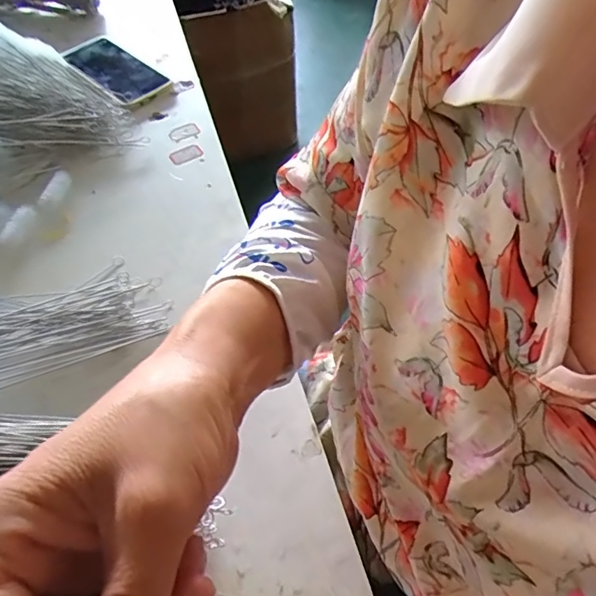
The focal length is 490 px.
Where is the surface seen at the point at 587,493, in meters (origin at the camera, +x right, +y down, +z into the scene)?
(0.107, 0.072, 0.181)

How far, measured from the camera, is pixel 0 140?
1.685 feet

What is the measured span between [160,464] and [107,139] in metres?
0.503

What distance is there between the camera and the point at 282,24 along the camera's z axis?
1289 millimetres

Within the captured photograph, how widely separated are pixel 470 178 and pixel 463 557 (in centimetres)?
18.4

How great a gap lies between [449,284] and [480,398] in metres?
0.047

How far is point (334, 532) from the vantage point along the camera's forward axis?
0.337 metres

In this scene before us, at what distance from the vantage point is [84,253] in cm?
47.6

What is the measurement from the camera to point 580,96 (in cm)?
14.8

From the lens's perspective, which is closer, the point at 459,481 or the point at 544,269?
the point at 544,269

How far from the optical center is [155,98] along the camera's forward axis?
0.616 meters

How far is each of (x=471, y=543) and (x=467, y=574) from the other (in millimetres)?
36

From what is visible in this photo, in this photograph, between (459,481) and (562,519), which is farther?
(459,481)

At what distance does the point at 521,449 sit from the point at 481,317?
0.174ft

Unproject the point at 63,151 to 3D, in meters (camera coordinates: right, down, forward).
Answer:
(-0.258, -0.162, 0.538)

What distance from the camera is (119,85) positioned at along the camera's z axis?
0.609m

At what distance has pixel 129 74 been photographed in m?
0.624

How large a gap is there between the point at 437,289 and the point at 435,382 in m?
0.042

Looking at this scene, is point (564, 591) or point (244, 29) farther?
point (244, 29)

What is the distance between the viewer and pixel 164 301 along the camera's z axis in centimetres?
43.8

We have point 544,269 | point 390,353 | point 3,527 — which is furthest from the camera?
point 390,353

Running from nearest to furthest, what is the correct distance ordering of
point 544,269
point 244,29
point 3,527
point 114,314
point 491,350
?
1. point 3,527
2. point 544,269
3. point 491,350
4. point 114,314
5. point 244,29

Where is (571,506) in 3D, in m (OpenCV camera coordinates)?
(0.103, 0.079, 0.184)
